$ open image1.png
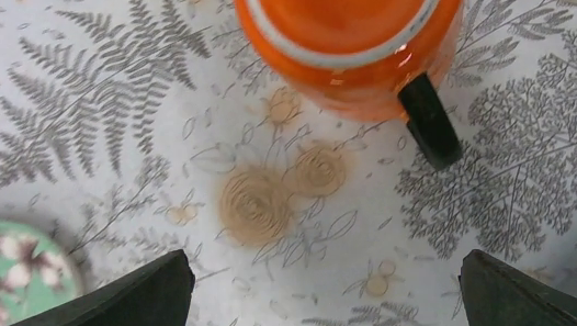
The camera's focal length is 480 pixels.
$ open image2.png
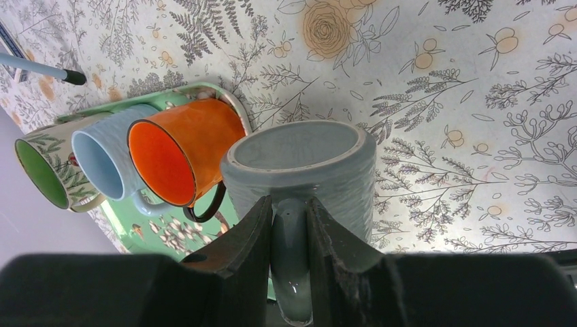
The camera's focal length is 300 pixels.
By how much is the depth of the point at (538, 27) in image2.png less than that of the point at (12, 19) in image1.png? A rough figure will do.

131 millimeters

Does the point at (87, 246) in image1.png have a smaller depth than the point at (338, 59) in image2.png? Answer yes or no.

no

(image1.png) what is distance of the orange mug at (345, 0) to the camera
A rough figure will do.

approximately 158 millimeters

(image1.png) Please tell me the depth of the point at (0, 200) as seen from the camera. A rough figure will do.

approximately 302 millimeters

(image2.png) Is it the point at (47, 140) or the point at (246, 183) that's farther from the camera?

the point at (47, 140)

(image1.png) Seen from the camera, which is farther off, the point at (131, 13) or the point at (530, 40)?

the point at (131, 13)

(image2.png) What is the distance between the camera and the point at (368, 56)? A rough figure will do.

approximately 222 millimeters

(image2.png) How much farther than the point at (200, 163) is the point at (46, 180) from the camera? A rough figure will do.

approximately 151 millimeters

